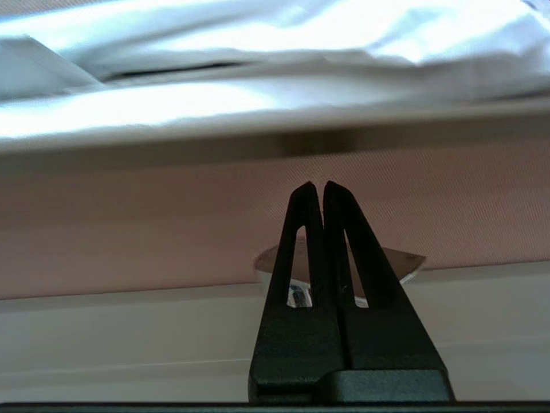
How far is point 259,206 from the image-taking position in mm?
269

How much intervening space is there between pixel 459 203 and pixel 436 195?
0.75 inches

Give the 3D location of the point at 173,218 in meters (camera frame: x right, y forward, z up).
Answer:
(-0.076, 0.279, -0.010)

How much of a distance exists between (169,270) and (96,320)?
0.08 metres

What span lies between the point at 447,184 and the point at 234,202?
149mm

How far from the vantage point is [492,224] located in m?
0.27

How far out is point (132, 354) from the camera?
33.9cm

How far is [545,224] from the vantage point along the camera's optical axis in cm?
25.9

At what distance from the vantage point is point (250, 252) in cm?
29.4

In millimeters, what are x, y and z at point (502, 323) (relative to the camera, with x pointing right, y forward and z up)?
(191, 302, -99)

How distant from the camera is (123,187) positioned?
0.863ft

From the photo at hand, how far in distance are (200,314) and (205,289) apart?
22 mm

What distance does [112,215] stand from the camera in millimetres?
277

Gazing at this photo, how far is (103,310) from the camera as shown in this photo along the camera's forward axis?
314mm

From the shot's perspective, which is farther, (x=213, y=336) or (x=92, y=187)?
(x=213, y=336)

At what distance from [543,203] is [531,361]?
14.3 centimetres

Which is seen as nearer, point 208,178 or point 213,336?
point 208,178

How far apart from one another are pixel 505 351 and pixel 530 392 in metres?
0.04

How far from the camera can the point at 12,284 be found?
1.017 ft

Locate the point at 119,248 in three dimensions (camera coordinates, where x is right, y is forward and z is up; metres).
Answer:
(-0.123, 0.293, -0.033)

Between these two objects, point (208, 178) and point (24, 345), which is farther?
point (24, 345)
